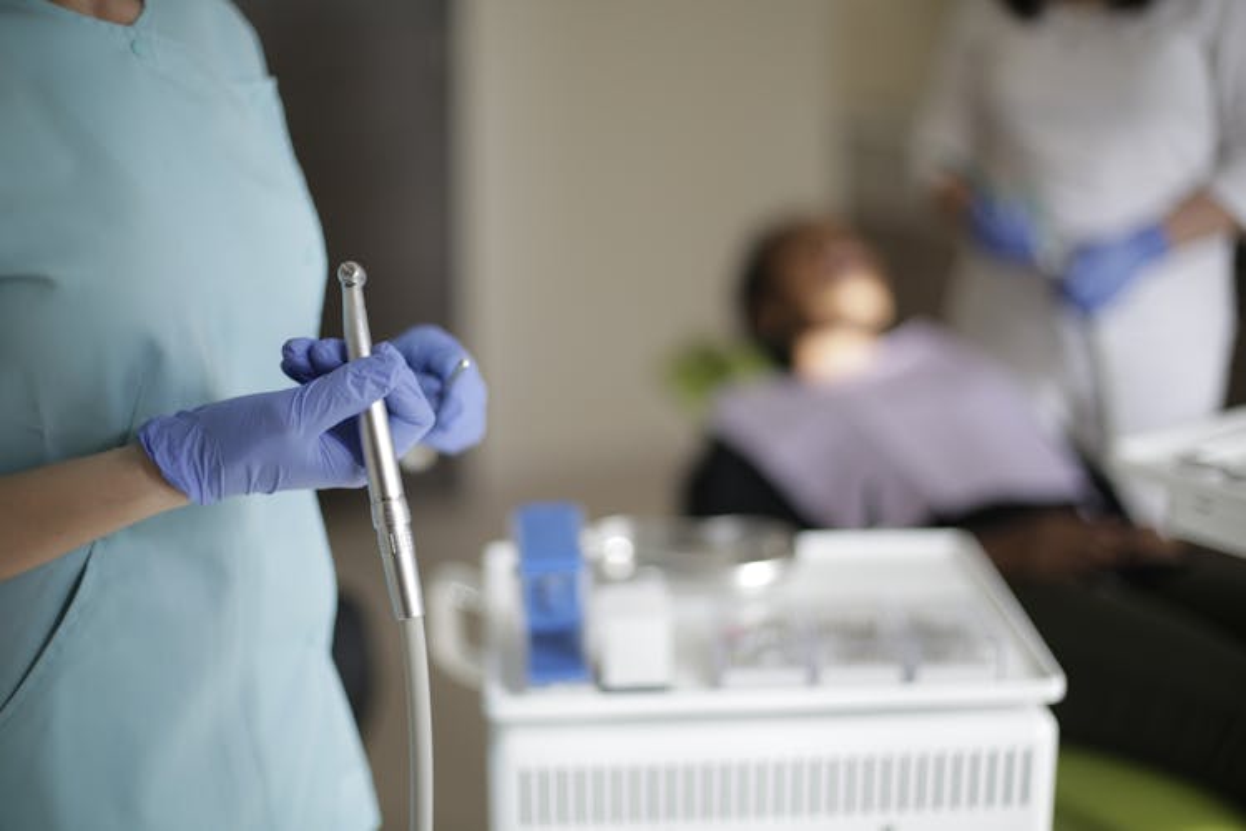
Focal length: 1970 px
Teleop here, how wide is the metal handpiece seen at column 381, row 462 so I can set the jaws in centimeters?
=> About 1.4 cm across.
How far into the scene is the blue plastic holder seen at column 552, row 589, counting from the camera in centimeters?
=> Somewhere near 108.4 cm.
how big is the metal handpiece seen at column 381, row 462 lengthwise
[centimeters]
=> About 16.6 cm.
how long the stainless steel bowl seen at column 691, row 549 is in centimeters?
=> around 13.2 cm
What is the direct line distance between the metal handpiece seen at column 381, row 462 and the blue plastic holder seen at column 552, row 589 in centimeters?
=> Somewhere around 20.1 cm.
